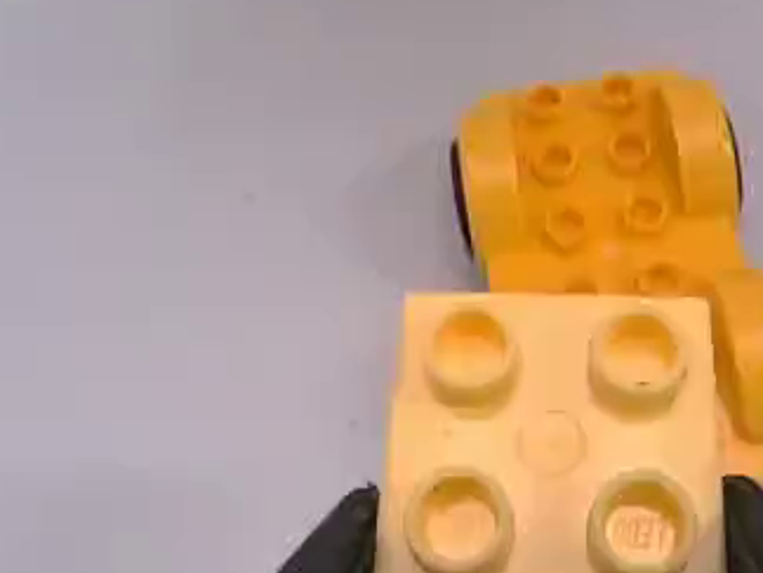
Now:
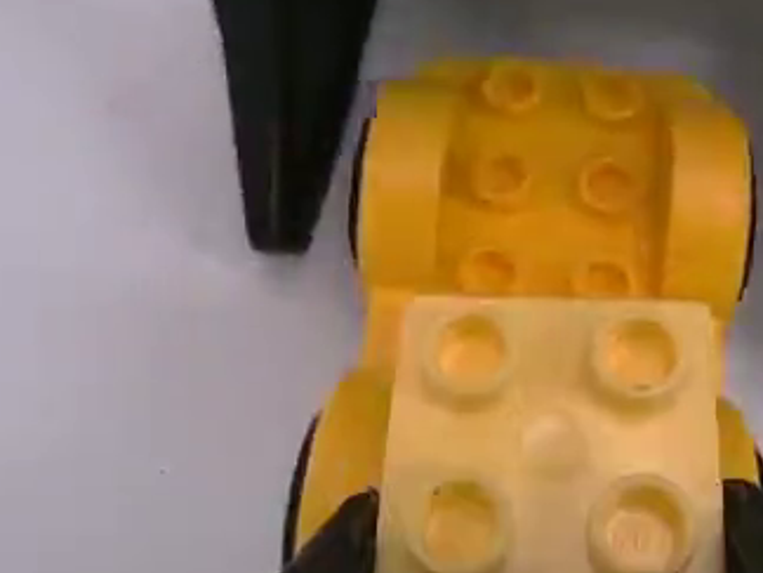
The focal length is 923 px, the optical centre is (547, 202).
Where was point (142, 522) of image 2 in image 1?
[354, 462]
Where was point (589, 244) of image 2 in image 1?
[625, 180]
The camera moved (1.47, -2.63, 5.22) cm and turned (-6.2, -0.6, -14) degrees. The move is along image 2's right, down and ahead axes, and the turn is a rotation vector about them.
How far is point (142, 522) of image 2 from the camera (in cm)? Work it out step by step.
Match in image 1: (354, 462)
Lens distortion: small
With the camera's turn undone = (354, 462) rotated by (6.2, 0.6, 14) degrees = (324, 306)
Shift in y = 306 - 522 = -216 px
Pixels from centre = 306 - 202 = 104 px
Depth = (focal length * move down - pixels from centre * move ahead) / shift = (923 * (-2.63) - 104 * 5.22) / (-216) = (-2427.49 - 542.88) / (-216) = -2970.37 / (-216) = 13.8 cm
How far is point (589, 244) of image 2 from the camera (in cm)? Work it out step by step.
Match in image 1: (625, 180)
Lens distortion: small
With the camera's turn undone = (625, 180) rotated by (6.2, 0.6, 14) degrees = (651, 101)
Shift in y = 101 - 244 = -143 px
Pixels from centre = 101 - 202 = -101 px
Depth = (focal length * move down - pixels from centre * move ahead) / shift = (923 * (-2.63) - (-101) * 5.22) / (-143) = (-2427.49 - (-527.22)) / (-143) = -1900.27 / (-143) = 13.3 cm
